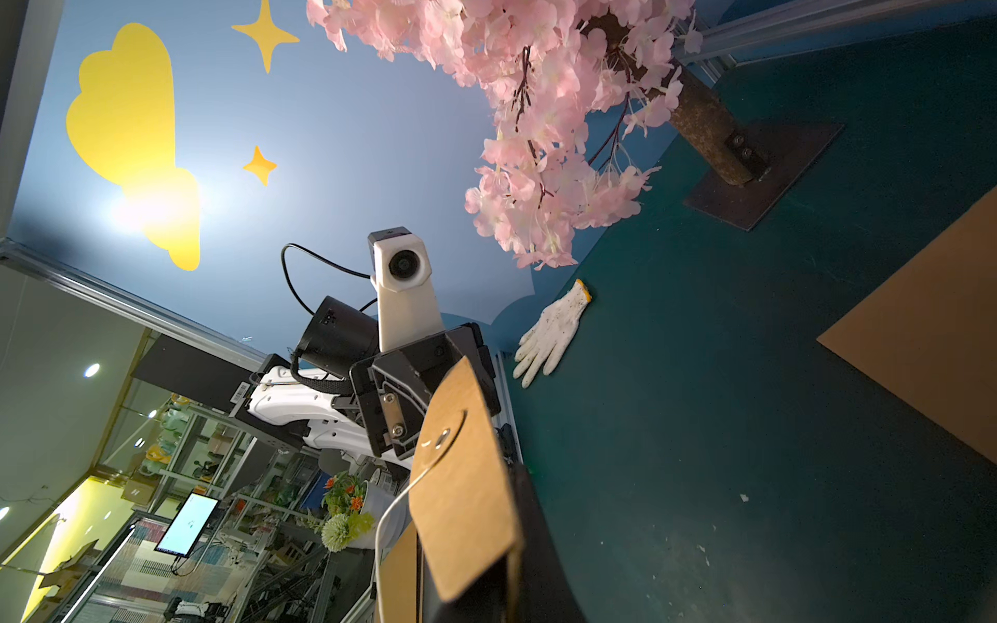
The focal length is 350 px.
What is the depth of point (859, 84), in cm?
41.7
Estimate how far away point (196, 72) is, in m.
0.594
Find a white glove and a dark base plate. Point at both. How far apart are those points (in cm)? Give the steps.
White glove: pixel (545, 342), depth ≈ 71.7 cm
Dark base plate: pixel (791, 146), depth ≈ 45.3 cm
Offset across the image ≈ 39.4 cm
Depth offset = 71.7 - 45.3 = 26.4 cm
Straight-line distance = √(offset across the image² + depth offset²) = √(39.4² + 26.4²) = 47.4 cm
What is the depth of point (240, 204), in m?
0.683
